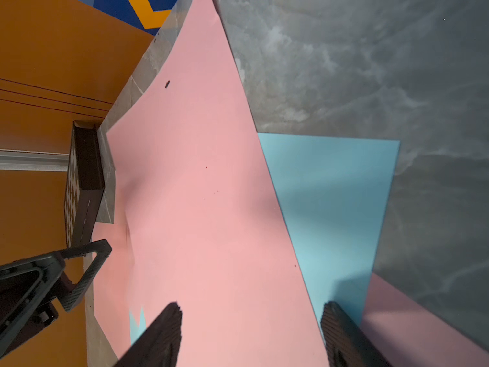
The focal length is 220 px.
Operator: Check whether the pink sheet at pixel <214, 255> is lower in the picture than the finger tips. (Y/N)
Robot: N.
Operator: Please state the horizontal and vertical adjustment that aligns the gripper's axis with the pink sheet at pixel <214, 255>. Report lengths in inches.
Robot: In the tool frame, pointing the fingers straight at the pink sheet at pixel <214, 255> calls for a shift of 1.2 inches left and 1.0 inches down.
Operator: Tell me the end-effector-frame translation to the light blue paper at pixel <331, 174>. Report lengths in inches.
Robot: The gripper should go 1.4 inches right, 2.0 inches up and 1.1 inches forward.
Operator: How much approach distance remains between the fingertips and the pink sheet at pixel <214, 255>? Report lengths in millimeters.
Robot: It's 62 millimeters.
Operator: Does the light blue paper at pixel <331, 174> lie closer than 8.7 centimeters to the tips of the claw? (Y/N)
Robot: Y
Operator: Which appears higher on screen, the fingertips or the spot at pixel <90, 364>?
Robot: In the picture, the fingertips appear higher than the spot at pixel <90, 364>.
